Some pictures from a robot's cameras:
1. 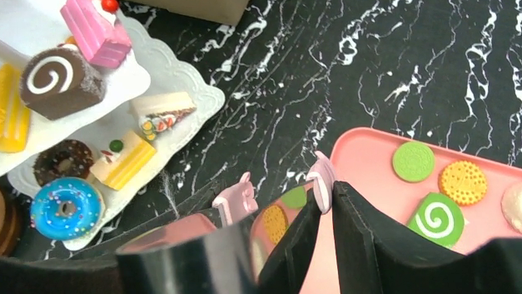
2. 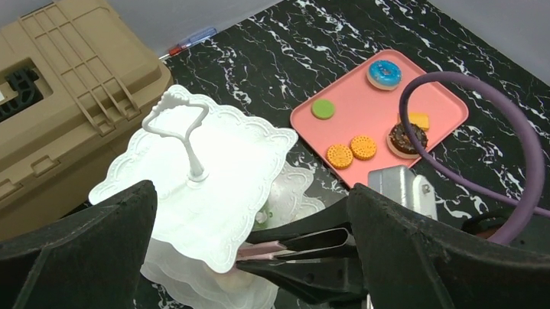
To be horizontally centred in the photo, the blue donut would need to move left.
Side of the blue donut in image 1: left.
